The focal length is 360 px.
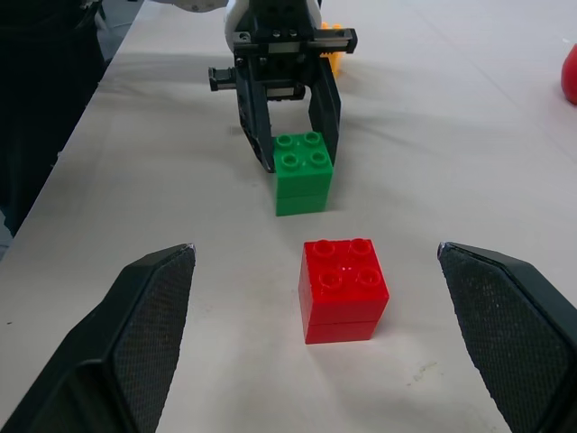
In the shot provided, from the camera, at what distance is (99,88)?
1.027ft

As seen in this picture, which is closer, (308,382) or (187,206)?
(308,382)

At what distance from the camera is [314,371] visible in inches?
6.17

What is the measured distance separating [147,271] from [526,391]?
3.07 inches

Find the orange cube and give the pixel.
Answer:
(334, 59)

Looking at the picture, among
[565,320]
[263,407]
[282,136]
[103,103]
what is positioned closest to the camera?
[565,320]

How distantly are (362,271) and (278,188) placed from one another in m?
0.076

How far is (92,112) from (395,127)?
0.813 ft

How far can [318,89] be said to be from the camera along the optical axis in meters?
0.226

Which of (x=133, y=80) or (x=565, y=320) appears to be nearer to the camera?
(x=565, y=320)

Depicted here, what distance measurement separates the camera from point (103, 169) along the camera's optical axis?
242mm

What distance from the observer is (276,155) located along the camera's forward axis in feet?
0.657

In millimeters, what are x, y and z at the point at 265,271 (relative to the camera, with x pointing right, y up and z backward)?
(-10, -30, -191)

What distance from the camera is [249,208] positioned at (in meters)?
0.221

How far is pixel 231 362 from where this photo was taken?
156mm

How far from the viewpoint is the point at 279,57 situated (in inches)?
8.49

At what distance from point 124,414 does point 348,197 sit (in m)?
0.193

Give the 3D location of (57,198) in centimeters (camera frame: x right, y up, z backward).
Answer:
(-14.2, 1.1, -22.1)
